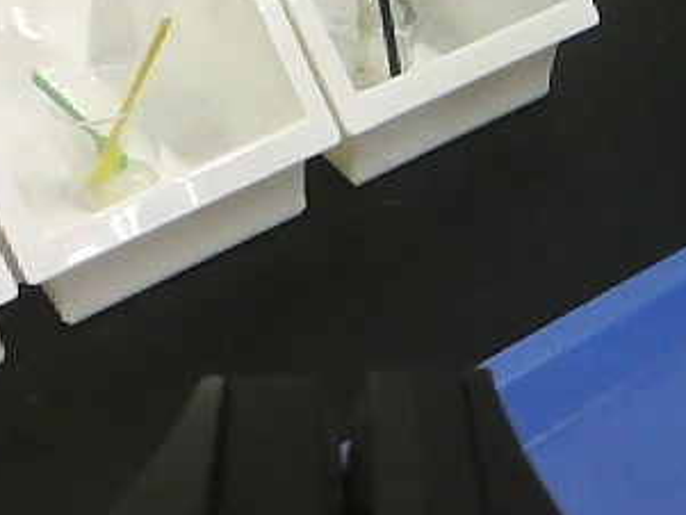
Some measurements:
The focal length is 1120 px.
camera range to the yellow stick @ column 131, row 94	52.4 cm
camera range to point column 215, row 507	9.9 cm
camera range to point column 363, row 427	11.1 cm
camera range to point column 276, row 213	55.3 cm
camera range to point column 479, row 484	10.0 cm
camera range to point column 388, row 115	52.7 cm
